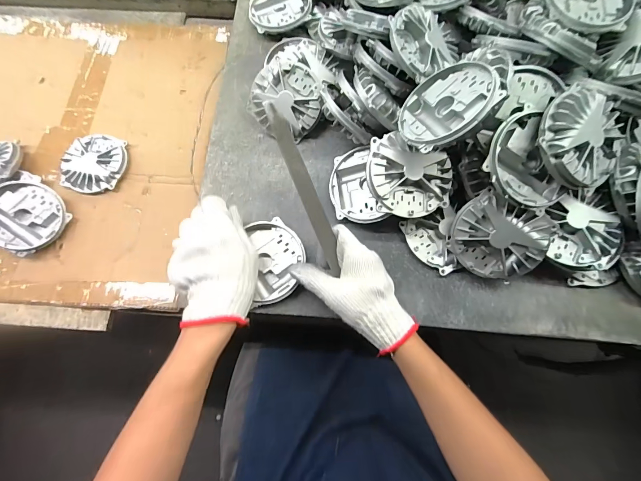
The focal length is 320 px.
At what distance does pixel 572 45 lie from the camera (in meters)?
0.383

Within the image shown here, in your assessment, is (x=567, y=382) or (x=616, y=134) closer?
(x=616, y=134)

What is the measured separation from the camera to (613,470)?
113.1cm

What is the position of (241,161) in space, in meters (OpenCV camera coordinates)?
(-0.123, -0.124, 0.493)

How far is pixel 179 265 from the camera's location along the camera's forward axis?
1.224ft

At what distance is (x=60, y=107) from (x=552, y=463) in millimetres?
1951

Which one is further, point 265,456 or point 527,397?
point 527,397

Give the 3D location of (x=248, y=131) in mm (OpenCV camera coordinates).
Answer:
(-116, -176, 507)

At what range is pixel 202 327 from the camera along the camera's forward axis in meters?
0.357

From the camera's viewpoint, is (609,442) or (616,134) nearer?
(616,134)

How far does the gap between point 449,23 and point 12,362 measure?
1.602m

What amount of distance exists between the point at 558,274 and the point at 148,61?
0.809m

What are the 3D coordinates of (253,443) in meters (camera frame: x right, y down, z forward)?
(-0.099, 0.298, 0.488)

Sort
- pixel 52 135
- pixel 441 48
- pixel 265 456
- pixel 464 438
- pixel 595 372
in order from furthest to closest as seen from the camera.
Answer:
pixel 595 372, pixel 52 135, pixel 265 456, pixel 441 48, pixel 464 438

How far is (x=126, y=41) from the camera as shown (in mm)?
647

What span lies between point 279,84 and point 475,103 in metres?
0.281

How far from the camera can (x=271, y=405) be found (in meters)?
0.512

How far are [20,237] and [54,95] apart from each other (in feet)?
0.999

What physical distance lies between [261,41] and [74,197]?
1.394 feet

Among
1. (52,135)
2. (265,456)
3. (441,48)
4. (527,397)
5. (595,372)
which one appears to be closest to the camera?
(441,48)

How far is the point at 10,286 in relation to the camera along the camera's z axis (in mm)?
521

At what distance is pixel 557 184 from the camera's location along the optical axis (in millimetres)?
365

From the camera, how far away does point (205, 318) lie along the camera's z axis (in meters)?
0.361
